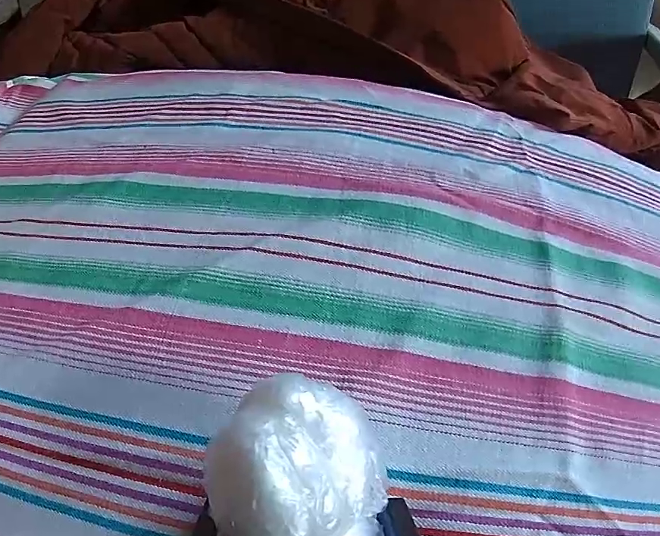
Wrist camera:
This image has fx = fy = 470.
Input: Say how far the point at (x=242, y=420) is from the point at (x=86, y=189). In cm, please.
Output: The distance is about 15.0 cm.
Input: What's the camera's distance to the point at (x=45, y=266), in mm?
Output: Its depth is about 162 mm.
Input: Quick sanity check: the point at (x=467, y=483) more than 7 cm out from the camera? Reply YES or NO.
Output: YES.
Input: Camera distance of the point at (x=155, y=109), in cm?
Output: Looks like 23.4 cm.
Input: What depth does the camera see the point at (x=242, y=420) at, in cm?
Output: Estimated at 9.4 cm.
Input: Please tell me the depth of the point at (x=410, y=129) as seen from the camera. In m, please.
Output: About 0.226 m from the camera.
